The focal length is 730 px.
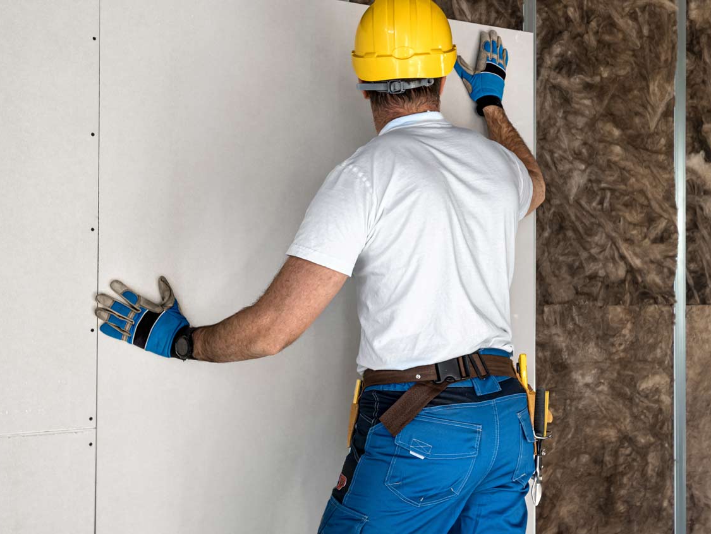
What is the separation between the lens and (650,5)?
8.84 ft

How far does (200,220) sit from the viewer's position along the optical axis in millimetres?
1838

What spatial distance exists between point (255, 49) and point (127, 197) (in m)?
0.52

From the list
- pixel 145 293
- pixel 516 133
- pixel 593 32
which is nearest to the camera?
pixel 145 293

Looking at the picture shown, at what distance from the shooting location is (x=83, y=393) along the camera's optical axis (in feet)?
5.61

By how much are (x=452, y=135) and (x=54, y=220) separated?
937 millimetres

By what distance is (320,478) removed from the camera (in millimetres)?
1988

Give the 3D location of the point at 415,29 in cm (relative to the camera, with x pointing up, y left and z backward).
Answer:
(54, -14, -167)

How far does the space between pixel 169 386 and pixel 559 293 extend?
1.41 meters

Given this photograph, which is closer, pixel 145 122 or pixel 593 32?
pixel 145 122

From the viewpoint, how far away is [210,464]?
1.84 m

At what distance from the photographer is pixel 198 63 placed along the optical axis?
73.0 inches

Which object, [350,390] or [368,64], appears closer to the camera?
[368,64]

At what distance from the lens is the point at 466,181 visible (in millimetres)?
1607

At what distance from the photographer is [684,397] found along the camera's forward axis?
107 inches

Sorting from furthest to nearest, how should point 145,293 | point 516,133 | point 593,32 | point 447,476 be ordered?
point 593,32 > point 516,133 > point 145,293 > point 447,476

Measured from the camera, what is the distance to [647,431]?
8.75 feet

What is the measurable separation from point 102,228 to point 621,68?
190 cm

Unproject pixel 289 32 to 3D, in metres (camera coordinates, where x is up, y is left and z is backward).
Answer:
(0.63, 0.18, -1.97)

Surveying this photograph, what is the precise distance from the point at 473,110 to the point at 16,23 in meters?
1.26

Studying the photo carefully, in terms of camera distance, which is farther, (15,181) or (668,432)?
(668,432)

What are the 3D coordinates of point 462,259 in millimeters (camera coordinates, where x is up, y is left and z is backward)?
(16, -228, -1571)

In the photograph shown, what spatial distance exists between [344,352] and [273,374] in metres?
0.22
